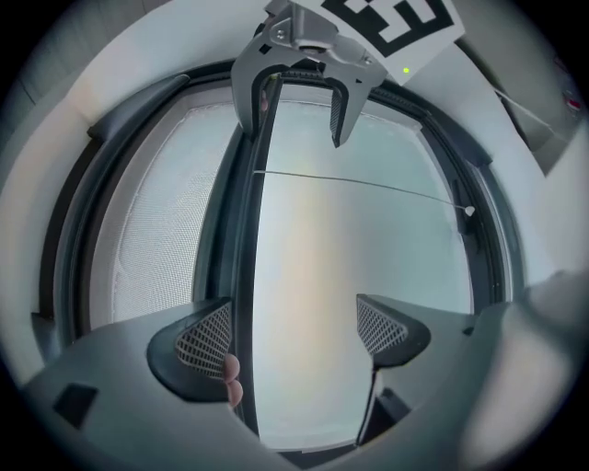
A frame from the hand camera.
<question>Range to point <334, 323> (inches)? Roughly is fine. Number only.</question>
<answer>6</answer>
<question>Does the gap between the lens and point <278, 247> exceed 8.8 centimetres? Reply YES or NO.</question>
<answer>YES.</answer>
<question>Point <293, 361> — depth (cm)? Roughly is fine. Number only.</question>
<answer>13</answer>
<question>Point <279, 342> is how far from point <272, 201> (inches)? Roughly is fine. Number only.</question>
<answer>7</answer>
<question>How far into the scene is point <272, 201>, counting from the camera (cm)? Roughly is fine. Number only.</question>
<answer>20</answer>
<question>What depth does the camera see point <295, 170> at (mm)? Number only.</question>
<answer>218</answer>
